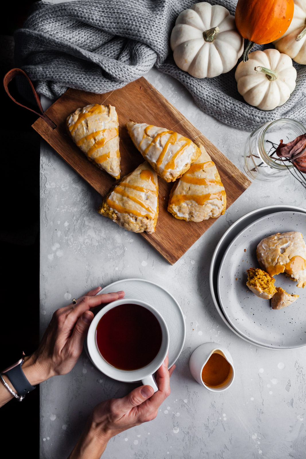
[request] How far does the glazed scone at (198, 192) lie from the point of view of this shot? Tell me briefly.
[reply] Looks like 59.9 cm.
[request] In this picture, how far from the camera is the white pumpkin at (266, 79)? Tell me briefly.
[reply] Roughly 59.1 cm.
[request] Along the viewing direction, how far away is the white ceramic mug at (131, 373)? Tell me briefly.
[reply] About 57.0 cm from the camera.
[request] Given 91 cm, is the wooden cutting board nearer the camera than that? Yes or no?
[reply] Yes
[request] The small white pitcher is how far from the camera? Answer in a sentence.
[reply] It's about 60.0 cm away.
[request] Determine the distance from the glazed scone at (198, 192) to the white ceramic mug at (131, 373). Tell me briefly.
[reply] 29.1 cm or so.
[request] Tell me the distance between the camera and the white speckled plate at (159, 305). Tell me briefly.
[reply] Somewhere near 62.0 cm.
